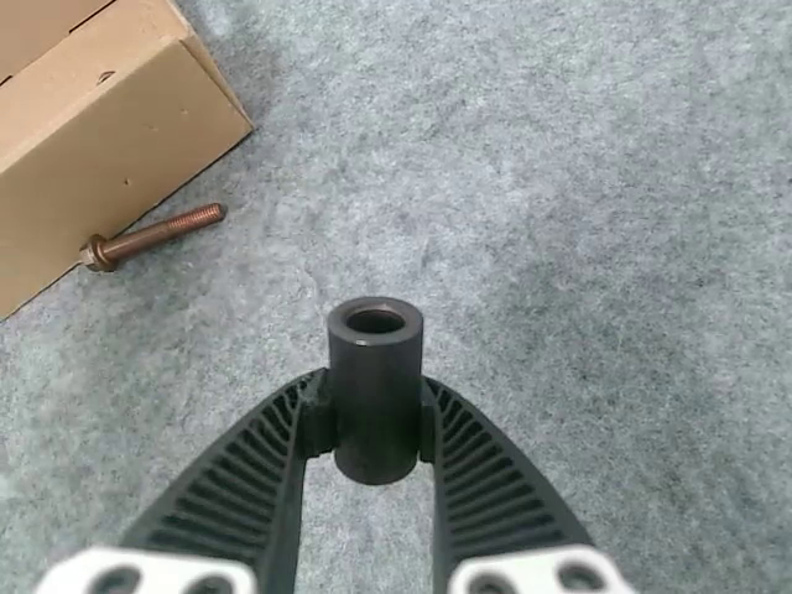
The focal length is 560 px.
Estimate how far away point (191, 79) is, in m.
0.261
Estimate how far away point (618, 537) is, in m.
0.192
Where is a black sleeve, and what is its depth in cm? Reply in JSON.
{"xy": [374, 359], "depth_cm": 11.1}
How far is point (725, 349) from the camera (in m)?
0.204
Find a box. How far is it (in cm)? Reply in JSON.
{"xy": [88, 124], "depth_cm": 25.0}
